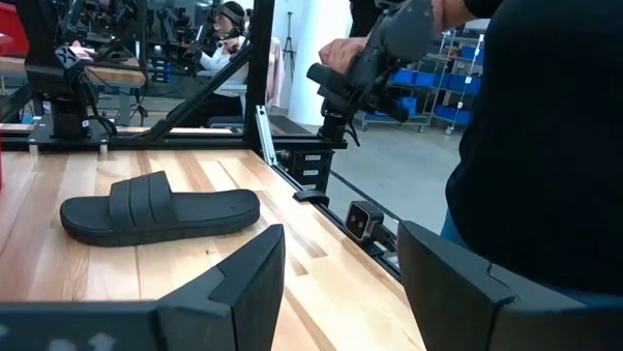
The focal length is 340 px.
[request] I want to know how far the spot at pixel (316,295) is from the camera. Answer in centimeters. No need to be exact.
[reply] about 36 centimeters
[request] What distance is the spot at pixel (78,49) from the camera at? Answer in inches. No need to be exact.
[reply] about 24 inches
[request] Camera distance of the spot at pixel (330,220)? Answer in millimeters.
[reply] about 536 millimeters
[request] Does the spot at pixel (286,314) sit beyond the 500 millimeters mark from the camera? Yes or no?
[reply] no
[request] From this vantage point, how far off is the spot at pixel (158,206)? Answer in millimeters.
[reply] about 395 millimeters
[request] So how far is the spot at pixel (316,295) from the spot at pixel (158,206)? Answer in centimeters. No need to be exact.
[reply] about 21 centimeters
